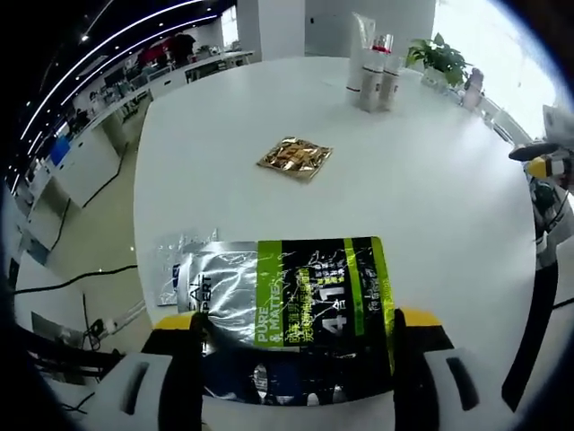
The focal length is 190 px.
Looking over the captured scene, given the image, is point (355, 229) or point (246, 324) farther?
point (355, 229)

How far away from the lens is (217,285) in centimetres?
11.8

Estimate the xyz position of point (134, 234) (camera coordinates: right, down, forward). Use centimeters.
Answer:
(-17.1, 0.8, 14.7)

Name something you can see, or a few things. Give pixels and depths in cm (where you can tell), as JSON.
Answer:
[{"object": "white table", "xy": [430, 206], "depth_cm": 16.1}, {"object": "black cable", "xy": [530, 323]}, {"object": "silver sachet", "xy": [184, 269], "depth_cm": 12.6}, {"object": "potted plant", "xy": [439, 58]}, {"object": "small gold sachet", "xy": [294, 159], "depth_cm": 19.5}]

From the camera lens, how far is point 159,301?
113 millimetres

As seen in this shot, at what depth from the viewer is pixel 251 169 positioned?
18.8 cm

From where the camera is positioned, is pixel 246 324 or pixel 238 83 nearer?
pixel 246 324

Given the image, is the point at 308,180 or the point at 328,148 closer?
the point at 308,180

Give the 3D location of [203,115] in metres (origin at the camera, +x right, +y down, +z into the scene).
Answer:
(-0.176, -0.214, 0.284)

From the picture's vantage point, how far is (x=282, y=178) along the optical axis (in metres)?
0.180

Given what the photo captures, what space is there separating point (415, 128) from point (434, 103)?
354 mm

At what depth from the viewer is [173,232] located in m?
0.149

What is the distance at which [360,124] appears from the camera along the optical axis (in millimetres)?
244

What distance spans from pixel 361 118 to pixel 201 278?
305mm

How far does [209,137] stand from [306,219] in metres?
0.198

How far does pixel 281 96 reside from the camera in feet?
1.017

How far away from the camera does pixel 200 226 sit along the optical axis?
0.152m

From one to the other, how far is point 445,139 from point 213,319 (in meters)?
0.435
